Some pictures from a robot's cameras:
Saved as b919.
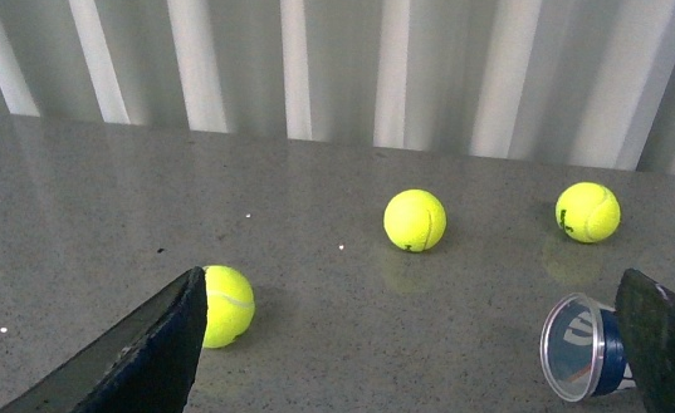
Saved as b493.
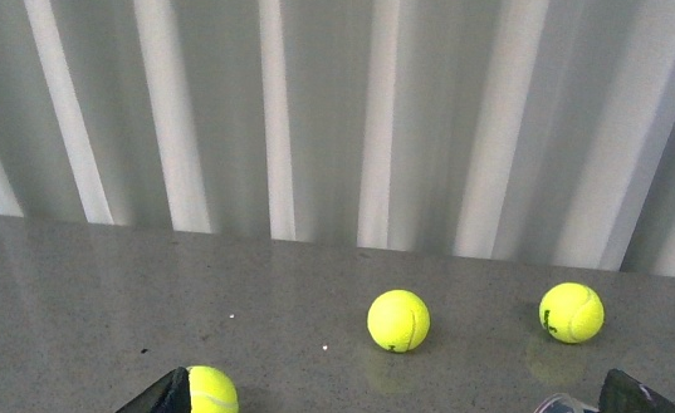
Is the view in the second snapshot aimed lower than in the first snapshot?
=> no
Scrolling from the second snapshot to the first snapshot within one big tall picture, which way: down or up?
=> down
